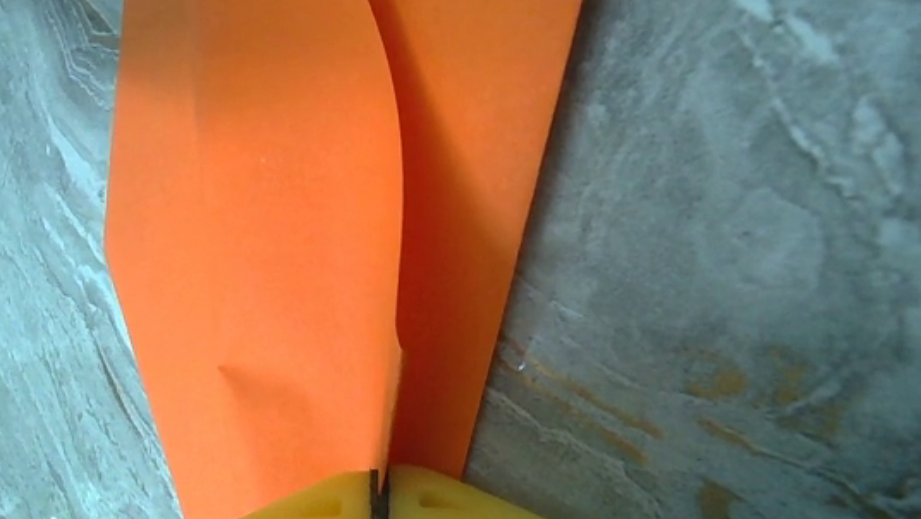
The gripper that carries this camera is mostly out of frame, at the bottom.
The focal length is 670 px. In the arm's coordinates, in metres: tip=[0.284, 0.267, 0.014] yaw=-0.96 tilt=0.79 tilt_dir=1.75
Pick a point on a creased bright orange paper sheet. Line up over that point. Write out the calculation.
Creased bright orange paper sheet: pixel (349, 9)
Where the gripper would land: (400, 493)
Gap right in the picture ≈ -0.002 m
Gap up in the picture ≈ 0.066 m
Picture right, in the arm's axes = (cos(yaw), sin(yaw)) = (cos(-0.96), sin(-0.96)) = (0.574, -0.819)
Picture up, in the arm's axes = (-sin(yaw), cos(yaw)) = (0.819, 0.574)
Move = gap right * picture right + gap up * picture up = -0.002 * (0.574, -0.819) + 0.066 * (0.819, 0.574) = (0.053, 0.040) m
Target = tip + move = (0.284, 0.267) + (0.053, 0.040) = (0.337, 0.307) m
Distance to move = sqrt(0.053^2 + 0.040^2) = 0.066 m
Lined up before the move (within 0.02 m)? 0.066 >= 0.02, so no
